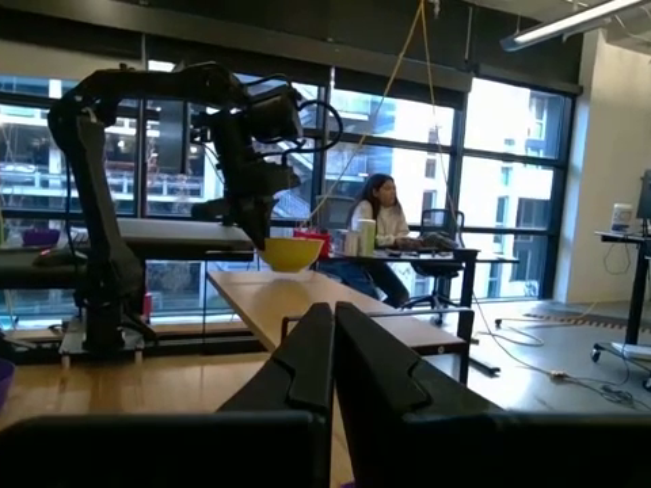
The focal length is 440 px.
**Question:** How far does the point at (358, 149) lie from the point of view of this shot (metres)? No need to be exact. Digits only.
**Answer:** 3.6

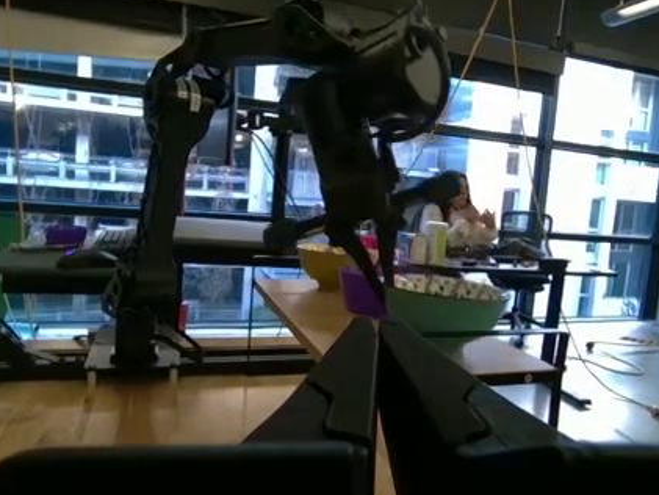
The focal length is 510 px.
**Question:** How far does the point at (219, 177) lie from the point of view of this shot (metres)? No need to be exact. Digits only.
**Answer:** 3.2

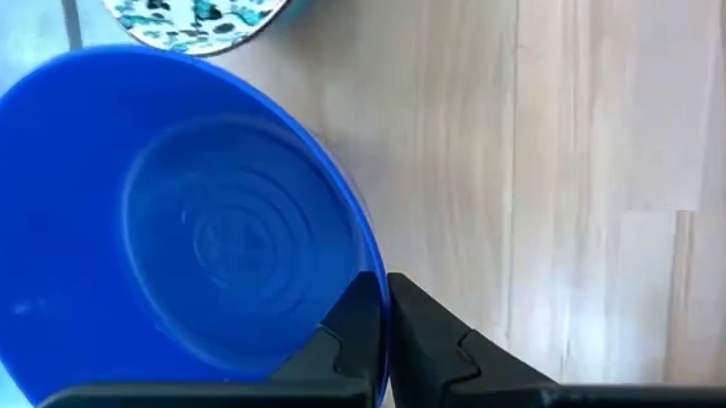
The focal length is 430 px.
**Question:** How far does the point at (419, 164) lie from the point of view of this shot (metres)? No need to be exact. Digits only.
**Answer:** 0.4

